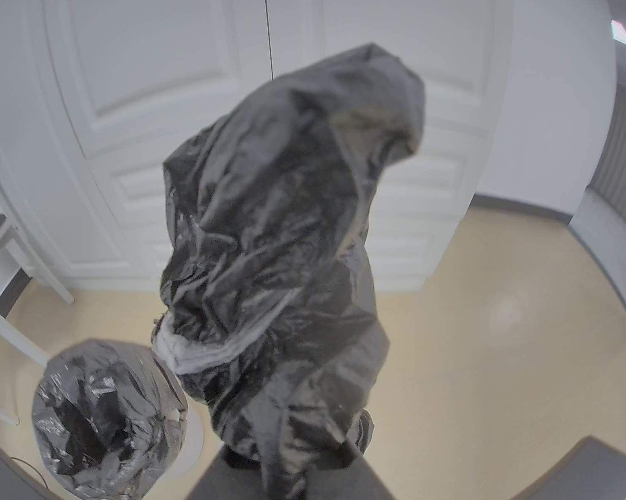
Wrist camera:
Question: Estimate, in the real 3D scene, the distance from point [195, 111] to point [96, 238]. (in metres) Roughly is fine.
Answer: 0.46 m.

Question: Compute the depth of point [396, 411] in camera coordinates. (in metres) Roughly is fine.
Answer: 0.38 m.

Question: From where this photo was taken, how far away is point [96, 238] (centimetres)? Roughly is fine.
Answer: 42 cm.

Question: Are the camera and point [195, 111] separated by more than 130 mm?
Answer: Yes.

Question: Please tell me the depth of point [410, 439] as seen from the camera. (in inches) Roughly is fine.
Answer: 13 in.

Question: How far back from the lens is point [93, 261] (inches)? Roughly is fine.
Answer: 18 in.

